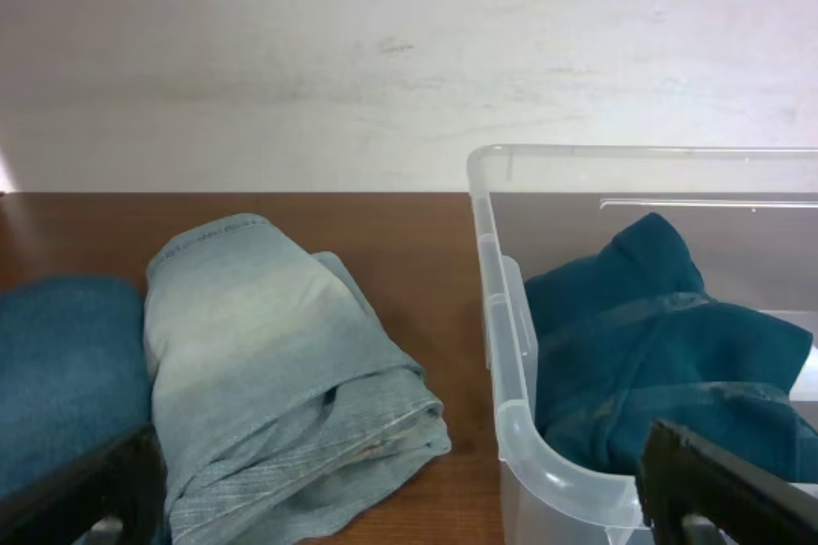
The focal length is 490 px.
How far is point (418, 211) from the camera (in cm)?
58.0
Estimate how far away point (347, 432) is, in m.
0.26
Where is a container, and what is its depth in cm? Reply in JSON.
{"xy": [789, 249], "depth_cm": 36.8}
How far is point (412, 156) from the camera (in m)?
0.60
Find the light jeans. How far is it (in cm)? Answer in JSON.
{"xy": [299, 409], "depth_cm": 26.0}
